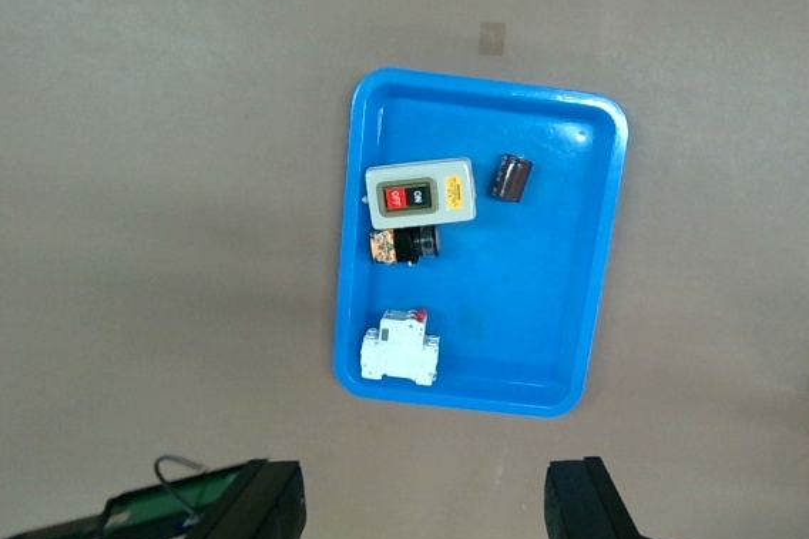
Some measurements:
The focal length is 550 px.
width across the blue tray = 26.4 centimeters
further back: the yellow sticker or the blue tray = The blue tray
